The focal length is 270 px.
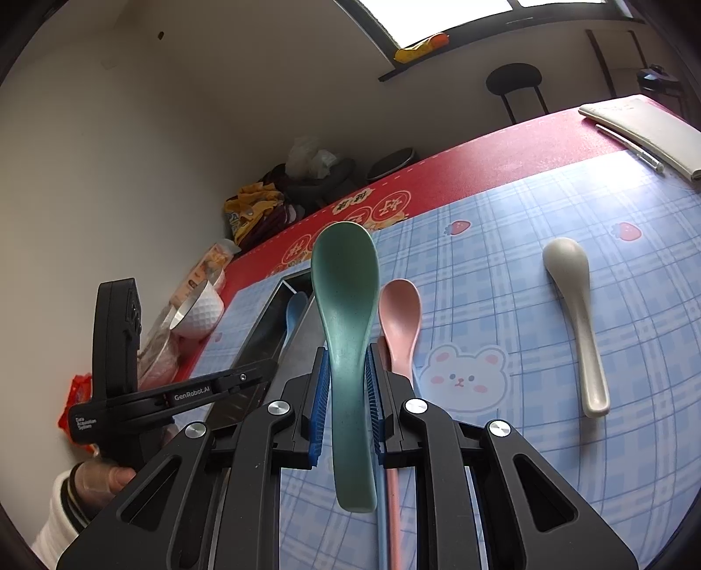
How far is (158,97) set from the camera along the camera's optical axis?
82.2 centimetres

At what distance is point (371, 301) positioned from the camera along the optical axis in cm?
13.1

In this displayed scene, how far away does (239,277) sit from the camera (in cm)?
67.3

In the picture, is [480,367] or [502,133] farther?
[502,133]

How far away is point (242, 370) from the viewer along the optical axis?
197mm

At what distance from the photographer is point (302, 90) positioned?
97.0 cm

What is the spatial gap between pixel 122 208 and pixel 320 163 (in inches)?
31.61

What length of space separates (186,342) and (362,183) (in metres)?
1.017

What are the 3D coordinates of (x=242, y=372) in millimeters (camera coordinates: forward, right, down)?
(193, -80, 62)

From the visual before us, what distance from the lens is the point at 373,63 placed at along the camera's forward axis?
819mm

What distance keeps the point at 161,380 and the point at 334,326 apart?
556 millimetres

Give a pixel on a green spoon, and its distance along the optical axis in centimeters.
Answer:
(346, 316), 13.1 centimeters

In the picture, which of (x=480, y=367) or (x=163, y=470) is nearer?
(x=163, y=470)

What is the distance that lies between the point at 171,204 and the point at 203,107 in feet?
2.132

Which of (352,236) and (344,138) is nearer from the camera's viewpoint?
(352,236)

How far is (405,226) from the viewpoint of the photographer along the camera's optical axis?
1.104ft

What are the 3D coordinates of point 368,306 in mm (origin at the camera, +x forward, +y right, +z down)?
(130, 11, 7)

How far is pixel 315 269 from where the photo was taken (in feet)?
0.477
